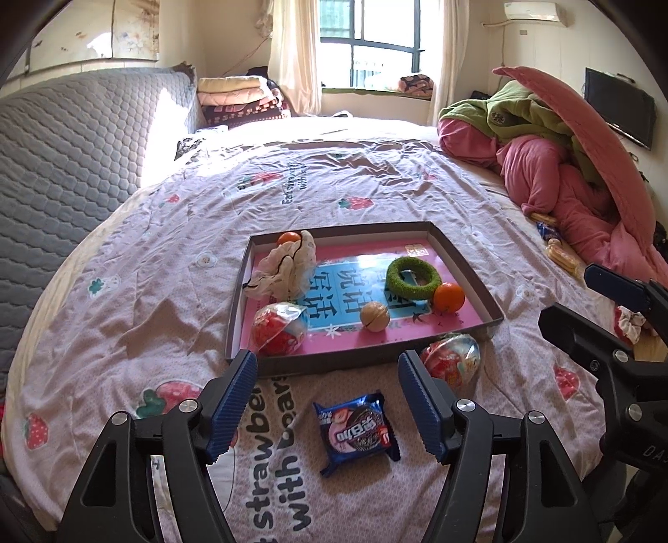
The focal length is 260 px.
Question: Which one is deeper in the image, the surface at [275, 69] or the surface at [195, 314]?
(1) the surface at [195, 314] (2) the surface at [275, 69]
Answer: (2) the surface at [275, 69]

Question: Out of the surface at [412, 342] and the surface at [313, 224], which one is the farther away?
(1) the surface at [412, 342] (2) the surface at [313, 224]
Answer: (2) the surface at [313, 224]

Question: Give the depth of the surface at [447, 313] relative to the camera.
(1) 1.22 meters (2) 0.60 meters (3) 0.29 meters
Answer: (3) 0.29 meters

